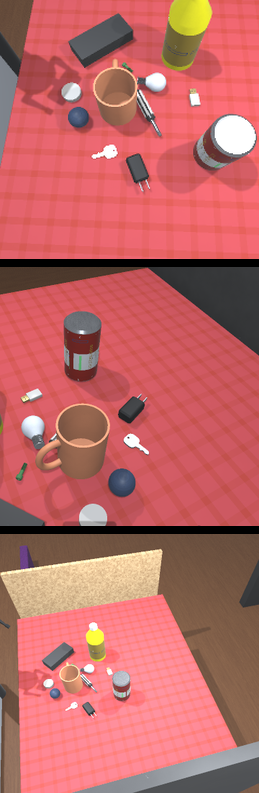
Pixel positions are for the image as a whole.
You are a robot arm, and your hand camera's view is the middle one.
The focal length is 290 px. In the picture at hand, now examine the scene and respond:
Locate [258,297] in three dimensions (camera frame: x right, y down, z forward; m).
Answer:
(0.281, -0.217, 0.672)

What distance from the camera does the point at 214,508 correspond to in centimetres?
44.7

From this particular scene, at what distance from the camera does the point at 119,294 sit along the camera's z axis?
0.814m

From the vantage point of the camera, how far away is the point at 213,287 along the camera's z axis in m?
0.762

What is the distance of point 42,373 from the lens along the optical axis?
0.574 metres

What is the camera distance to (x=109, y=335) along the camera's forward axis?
685mm

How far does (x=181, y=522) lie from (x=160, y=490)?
0.052 metres

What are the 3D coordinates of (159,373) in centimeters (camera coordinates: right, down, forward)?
(6.2, -4.9, 62.5)

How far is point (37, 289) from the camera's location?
0.774 m

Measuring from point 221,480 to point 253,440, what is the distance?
0.372ft

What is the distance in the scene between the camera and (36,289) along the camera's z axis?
77.3cm

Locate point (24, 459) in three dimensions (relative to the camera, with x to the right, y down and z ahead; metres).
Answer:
(-0.164, 0.099, 0.446)

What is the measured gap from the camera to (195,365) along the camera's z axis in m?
0.659

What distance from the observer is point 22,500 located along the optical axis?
0.405 metres

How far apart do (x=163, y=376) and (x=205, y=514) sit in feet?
0.931
